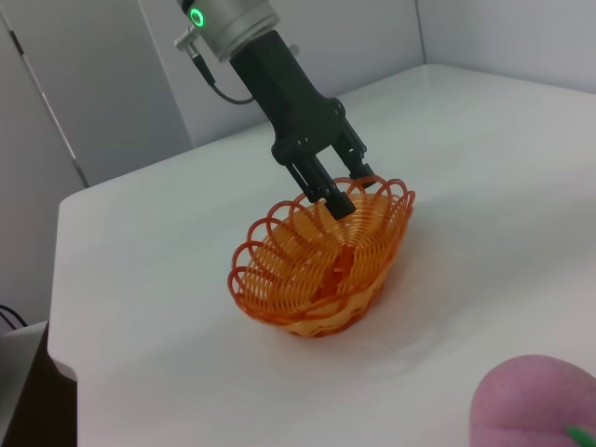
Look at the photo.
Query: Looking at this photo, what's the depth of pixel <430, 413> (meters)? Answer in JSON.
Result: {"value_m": 0.29}
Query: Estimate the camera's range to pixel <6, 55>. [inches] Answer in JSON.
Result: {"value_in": 40}
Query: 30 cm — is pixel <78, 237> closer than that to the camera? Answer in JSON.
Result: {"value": false}
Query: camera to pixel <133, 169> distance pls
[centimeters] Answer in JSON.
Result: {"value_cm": 117}
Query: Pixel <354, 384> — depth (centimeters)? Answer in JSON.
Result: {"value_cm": 32}
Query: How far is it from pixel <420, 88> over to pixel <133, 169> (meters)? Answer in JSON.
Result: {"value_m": 0.64}
